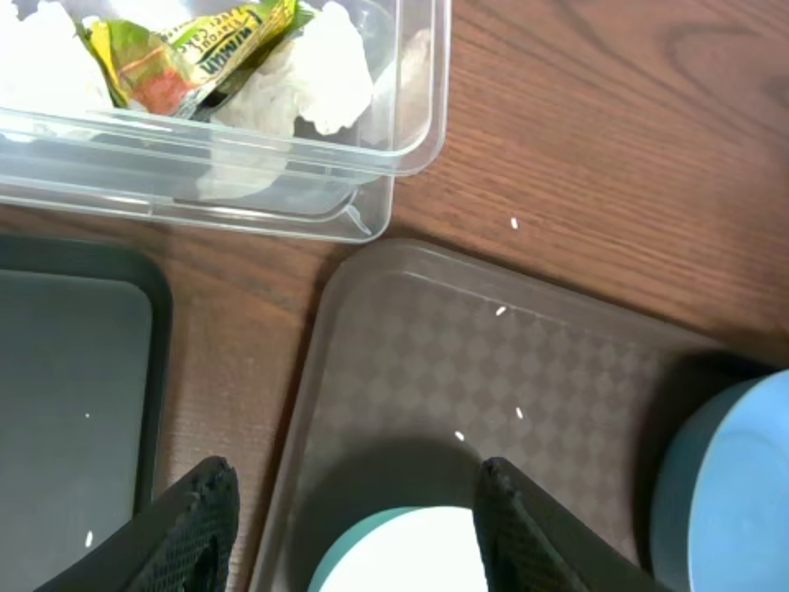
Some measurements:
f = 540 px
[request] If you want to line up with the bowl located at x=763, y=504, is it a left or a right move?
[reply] Pretty sure it's right.
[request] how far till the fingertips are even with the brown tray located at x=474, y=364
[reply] Something like 18.0 cm.
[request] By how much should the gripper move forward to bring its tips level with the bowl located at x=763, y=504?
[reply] Looks like 18.0 cm.
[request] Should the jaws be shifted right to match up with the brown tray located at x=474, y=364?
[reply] Yep.
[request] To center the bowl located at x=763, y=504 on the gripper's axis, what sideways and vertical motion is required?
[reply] The in-plane displacement from the gripper axis to the bowl located at x=763, y=504 amounts to 26.9 cm to the right and 20.1 cm down.
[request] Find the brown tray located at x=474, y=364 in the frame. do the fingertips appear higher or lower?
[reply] In the frame, the fingertips appear lower than the brown tray located at x=474, y=364.
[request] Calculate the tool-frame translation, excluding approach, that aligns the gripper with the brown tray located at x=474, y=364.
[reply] Move the gripper 6.8 cm to the right and 9.2 cm down.
